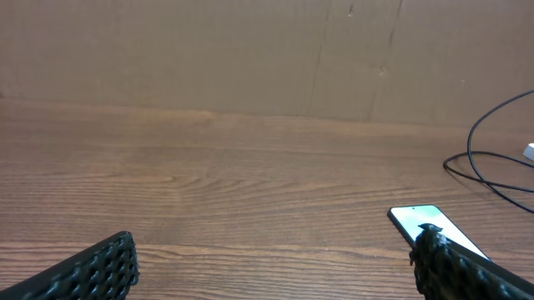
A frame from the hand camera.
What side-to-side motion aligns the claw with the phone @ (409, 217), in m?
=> Right 0.185 m
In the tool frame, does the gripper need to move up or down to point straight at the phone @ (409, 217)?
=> Down
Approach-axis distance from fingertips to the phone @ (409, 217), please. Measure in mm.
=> ~208 mm
